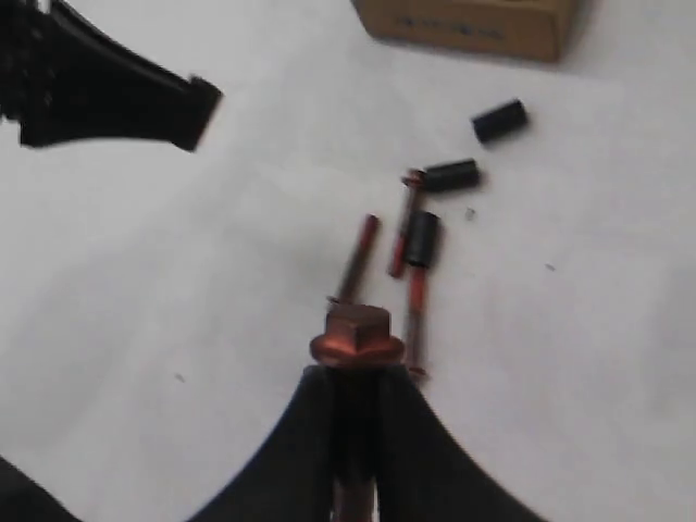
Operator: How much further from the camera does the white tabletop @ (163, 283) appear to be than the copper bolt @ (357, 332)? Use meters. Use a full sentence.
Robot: The white tabletop @ (163, 283) is more remote from the camera than the copper bolt @ (357, 332) by 0.325 meters.
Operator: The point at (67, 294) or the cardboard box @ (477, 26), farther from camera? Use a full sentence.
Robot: Measured from the camera, the farther of the point at (67, 294) and the cardboard box @ (477, 26) is the point at (67, 294).
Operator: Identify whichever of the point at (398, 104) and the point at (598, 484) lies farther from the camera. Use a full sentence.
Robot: Of the pair the point at (398, 104) and the point at (598, 484), the one farther out is the point at (398, 104).
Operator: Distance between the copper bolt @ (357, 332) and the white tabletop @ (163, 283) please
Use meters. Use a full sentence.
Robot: As the crow flies, the copper bolt @ (357, 332) to the white tabletop @ (163, 283) is 0.359 meters.
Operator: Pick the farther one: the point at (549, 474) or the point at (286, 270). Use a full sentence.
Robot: Between the point at (549, 474) and the point at (286, 270), the object deeper in the scene is the point at (286, 270).
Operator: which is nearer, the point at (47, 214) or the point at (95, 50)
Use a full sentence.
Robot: Of the point at (47, 214) and the point at (95, 50), the shallower in depth is the point at (95, 50).
